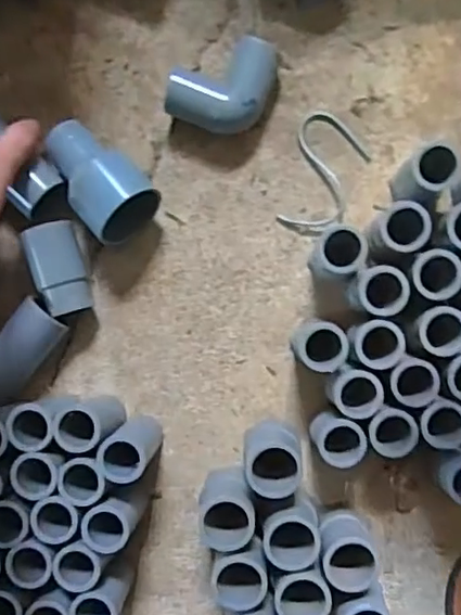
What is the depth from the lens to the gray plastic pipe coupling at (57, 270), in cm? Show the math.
Edge pixels: (43, 223), (72, 317)
True span parallel to the image plane ~ 6.4 cm
Apparent span = sqrt((72 - 43)**2 + (317 - 223)**2) = 98 px
Focal length ~ 640 px
Depth = focal length * true span / apparent span = 640 * 6.4 / 98 = 41.8 cm
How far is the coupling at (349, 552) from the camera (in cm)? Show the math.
Edge pixels: (339, 510), (355, 596)
True span parallel to the image plane ~ 5.5 cm
Apparent span = sqrt((355 - 339)**2 + (596 - 510)**2) = 87 px
Depth = focal length * true span / apparent span = 640 * 5.5 / 87 = 40.5 cm
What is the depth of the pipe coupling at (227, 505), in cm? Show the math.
Edge pixels: (225, 468), (230, 553)
True span parallel to the image plane ~ 5.3 cm
Apparent span = sqrt((230 - 225)**2 + (553 - 468)**2) = 85 px
Depth = focal length * true span / apparent span = 640 * 5.3 / 85 = 39.9 cm
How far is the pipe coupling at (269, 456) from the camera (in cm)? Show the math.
Edge pixels: (273, 420), (272, 501)
True span parallel to the image plane ~ 5.1 cm
Apparent span = sqrt((273 - 272)**2 + (501 - 420)**2) = 81 px
Depth = focal length * true span / apparent span = 640 * 5.1 / 81 = 40.3 cm
